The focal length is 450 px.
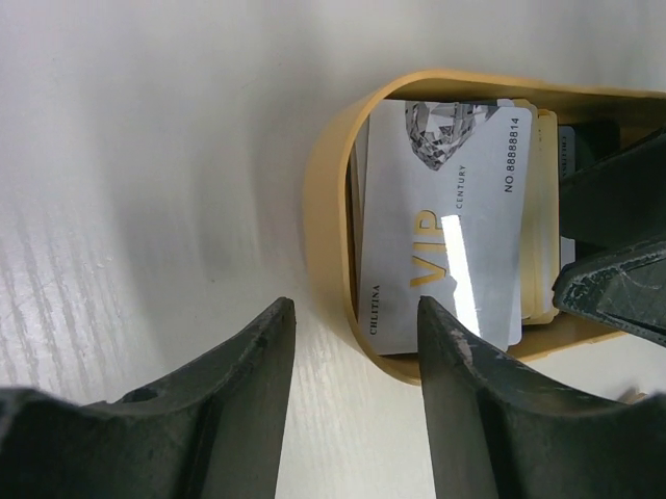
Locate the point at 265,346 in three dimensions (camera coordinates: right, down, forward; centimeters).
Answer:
(-1.5, 2.1, 10.0)

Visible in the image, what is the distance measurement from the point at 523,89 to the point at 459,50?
1.95 inches

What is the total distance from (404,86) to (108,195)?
0.097m

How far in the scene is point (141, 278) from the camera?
14.8cm

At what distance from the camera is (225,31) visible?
0.152 meters

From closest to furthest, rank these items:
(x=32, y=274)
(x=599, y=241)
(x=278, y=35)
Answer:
(x=32, y=274) < (x=278, y=35) < (x=599, y=241)

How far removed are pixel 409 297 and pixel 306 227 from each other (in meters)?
0.042

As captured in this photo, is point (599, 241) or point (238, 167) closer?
point (238, 167)

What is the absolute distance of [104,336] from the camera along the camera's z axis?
5.74 inches

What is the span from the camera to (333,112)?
169 millimetres

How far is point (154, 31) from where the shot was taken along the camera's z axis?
0.473ft

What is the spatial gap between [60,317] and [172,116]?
71 millimetres

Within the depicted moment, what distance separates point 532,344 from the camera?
0.167 metres

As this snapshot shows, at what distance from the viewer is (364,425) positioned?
0.185 m

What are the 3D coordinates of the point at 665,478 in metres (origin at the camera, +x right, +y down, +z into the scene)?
(0.024, 0.017, 0.031)

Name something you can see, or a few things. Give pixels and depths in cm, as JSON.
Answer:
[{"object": "oval wooden tray", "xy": [329, 208], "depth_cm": 13.0}, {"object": "credit cards", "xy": [443, 229], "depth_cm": 14.9}]

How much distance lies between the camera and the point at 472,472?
0.071 m

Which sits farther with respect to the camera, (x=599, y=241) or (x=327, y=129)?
(x=599, y=241)
